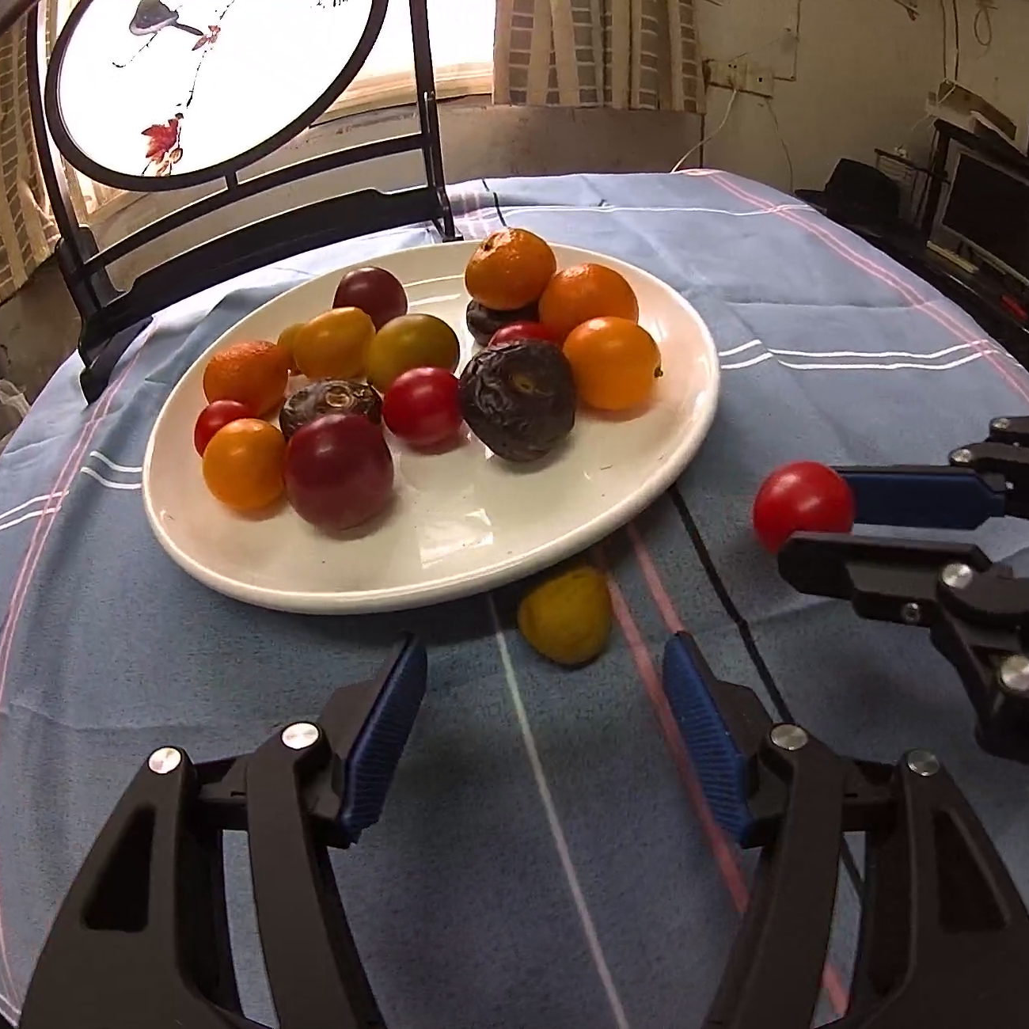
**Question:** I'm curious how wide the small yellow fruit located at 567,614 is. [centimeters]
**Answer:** 2.5cm.

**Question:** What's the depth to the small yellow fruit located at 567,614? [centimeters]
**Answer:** 12.3cm.

